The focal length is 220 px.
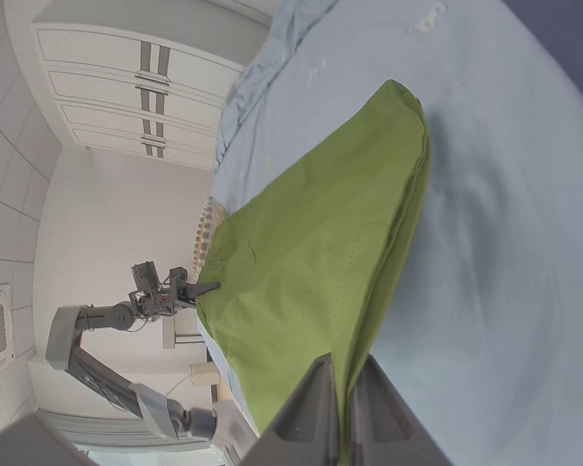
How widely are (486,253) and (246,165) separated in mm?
629

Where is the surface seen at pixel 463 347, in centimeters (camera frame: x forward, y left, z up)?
(9.7, -9.9, -6.9)

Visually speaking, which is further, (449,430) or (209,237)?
(209,237)

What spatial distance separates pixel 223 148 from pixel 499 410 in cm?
126.5

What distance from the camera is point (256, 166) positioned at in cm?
53.9

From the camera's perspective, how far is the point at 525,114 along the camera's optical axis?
78 mm

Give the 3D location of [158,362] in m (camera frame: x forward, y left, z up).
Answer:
(2.962, 2.130, -1.921)

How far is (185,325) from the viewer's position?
3329 mm

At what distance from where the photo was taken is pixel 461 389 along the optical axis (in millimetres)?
91

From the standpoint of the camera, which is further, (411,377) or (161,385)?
(161,385)

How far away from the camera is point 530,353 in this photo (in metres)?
0.062

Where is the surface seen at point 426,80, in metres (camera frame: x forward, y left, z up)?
(0.148, -0.110, 0.135)

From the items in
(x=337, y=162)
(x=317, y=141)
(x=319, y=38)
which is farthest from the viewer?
(x=319, y=38)

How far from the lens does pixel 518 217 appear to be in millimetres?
82

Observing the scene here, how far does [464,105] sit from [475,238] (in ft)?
0.324

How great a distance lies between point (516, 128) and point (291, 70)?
53.6cm

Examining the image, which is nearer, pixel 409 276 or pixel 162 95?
pixel 409 276

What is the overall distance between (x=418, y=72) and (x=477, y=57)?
5.7 cm

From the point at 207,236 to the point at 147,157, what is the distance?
2.406 metres

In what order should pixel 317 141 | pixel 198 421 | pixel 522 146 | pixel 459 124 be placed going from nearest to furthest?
pixel 522 146
pixel 459 124
pixel 317 141
pixel 198 421

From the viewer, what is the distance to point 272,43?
0.543 m

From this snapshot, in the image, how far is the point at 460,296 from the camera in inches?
4.18

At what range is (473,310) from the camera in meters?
0.097
